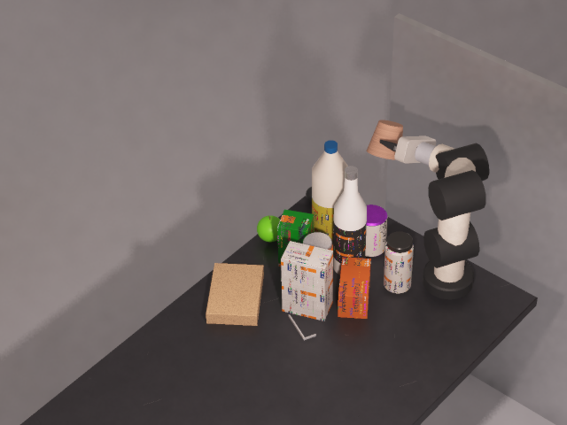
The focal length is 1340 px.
camera to the box near <235, 294> distance pls
A. 4.80m
B. 3.09m
Answer: B.
camera to pixel <423, 204> distance pls
A. 16.96m
B. 3.68m
C. 1.71m
D. 7.90m
Answer: B.
camera to the jar near <398, 262> distance pls
A. 3.05m
B. 6.10m
Answer: A.
